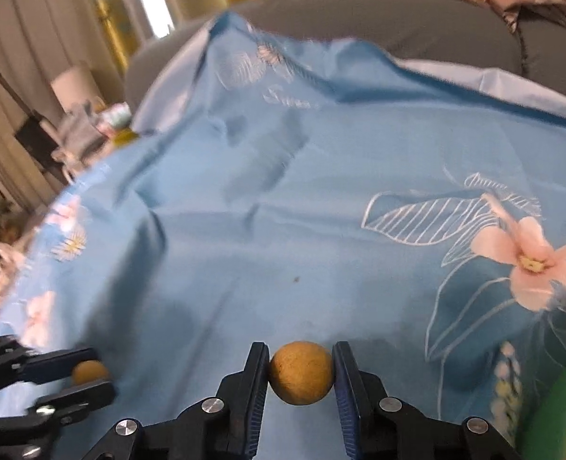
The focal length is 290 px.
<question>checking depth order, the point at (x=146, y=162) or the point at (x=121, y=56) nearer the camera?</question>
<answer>When the point at (x=146, y=162) and the point at (x=121, y=56) are compared by distance to the camera, the closer is the point at (x=146, y=162).</answer>
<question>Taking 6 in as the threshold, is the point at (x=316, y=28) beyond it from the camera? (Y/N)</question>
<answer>Y</answer>
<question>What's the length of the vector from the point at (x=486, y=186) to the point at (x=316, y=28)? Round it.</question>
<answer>In the real scene, the point at (x=486, y=186) and the point at (x=316, y=28) are separated by 13 in, point to point.</answer>
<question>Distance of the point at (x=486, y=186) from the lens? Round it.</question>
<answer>The scene depth at the point at (x=486, y=186) is 9 in.</answer>
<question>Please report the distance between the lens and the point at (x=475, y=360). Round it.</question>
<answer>The point at (x=475, y=360) lies at roughly 4 in from the camera.</answer>
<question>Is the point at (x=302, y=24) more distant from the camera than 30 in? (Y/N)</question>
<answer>N</answer>
